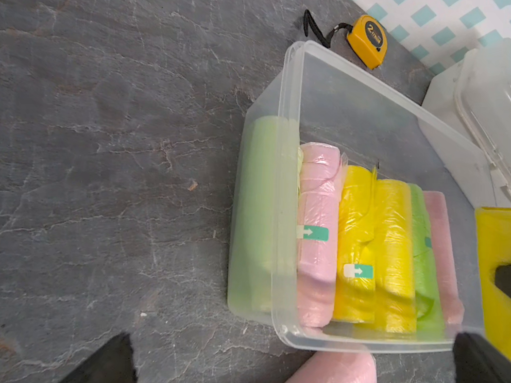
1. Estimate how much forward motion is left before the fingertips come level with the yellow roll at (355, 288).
138 millimetres
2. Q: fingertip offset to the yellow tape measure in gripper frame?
104 millimetres right, 37 millimetres up, 393 millimetres forward
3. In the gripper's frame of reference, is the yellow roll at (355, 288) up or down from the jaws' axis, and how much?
114 millimetres down
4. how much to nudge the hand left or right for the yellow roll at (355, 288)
54 millimetres right
